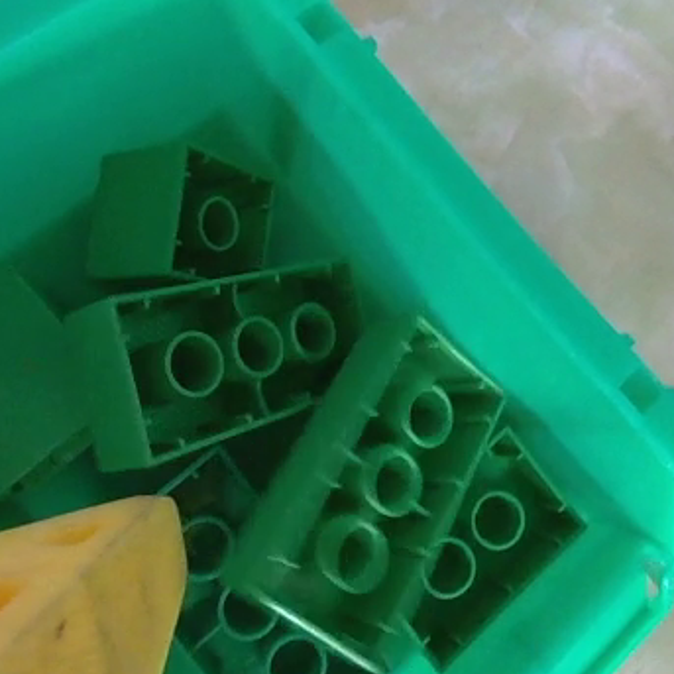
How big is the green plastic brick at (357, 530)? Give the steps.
True size ~ 6.4 cm
Edge pixels: (300, 625), (462, 358)
Size in pixels = sqrt((462 - 300)**2 + (625 - 358)**2) = 312 px
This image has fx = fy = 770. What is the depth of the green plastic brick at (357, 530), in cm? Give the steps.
Depth = focal length * true size / size in pixels = 770 * 6.4 / 312 = 15.8 cm
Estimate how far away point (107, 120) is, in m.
0.157
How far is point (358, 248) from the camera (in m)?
0.179
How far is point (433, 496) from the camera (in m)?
0.169
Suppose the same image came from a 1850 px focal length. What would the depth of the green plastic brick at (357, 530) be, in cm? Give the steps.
Depth = focal length * true size / size in pixels = 1850 * 6.4 / 312 = 37.9 cm
